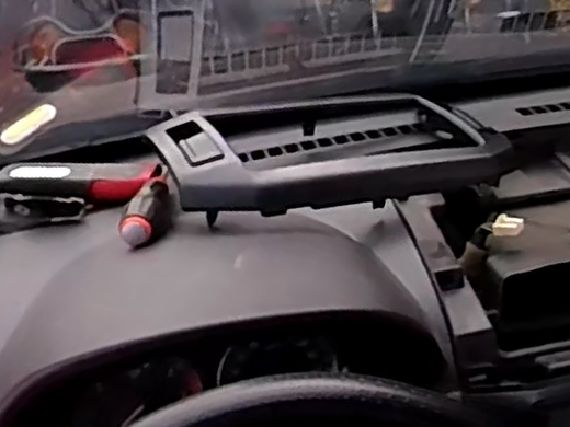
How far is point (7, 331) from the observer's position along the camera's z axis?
0.62m

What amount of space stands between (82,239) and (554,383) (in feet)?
1.34

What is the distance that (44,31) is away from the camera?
106.23 inches

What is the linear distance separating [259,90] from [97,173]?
21.9 cm

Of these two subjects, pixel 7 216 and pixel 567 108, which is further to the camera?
pixel 567 108

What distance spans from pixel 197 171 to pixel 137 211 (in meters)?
0.06

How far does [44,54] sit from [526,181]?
220.2cm

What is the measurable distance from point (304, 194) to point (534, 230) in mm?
246

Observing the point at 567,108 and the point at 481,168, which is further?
the point at 567,108

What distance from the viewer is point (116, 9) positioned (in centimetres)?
257.4

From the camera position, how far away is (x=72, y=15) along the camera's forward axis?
265.1 cm

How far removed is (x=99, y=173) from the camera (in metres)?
0.77

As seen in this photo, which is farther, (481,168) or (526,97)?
(526,97)

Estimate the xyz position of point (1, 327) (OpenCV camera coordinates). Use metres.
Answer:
(-0.213, 0.086, 0.626)

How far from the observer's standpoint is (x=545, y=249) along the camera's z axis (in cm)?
71.0

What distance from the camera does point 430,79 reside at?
0.94 meters

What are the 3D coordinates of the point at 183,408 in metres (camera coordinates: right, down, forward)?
(-0.049, 0.095, 0.403)

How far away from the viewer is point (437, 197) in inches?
31.49

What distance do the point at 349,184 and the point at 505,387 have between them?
0.20 m

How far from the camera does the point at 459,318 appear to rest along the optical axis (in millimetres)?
670

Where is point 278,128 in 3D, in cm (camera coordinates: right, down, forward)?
(-0.6, -9.4, 88.9)
